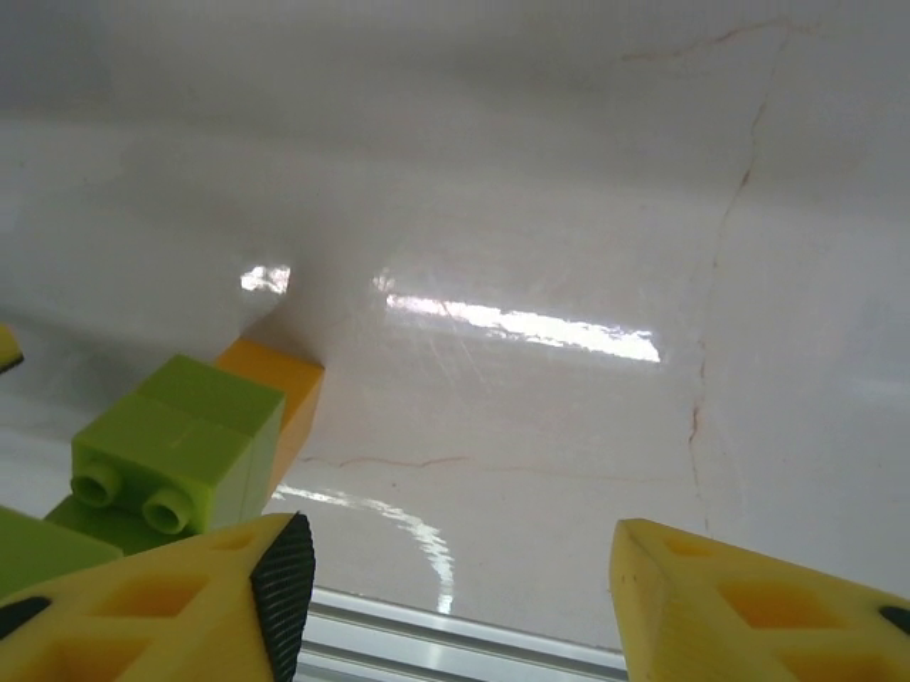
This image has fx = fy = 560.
**Going 7.7 inches along the direction the fingers point: short of the orange brick at pixel (250, 361) still? Yes or no?**
No.

**To get my fingers lined up with the small square lime-green lego brick at pixel (152, 448), which way and how far do I move sideways? I need it in inches. Digits only. Use signs: + is right.**
-2.7

**Forward distance along the gripper's axis, fingertips to the small square lime-green lego brick at pixel (152, 448)? I need it in inches. Digits only.**
1.3

**How far laterally do the gripper fingers have to travel to be aligned with the orange brick at pixel (250, 361)? I need it in inches. Digits only. Use signs: + is right.**
-2.7

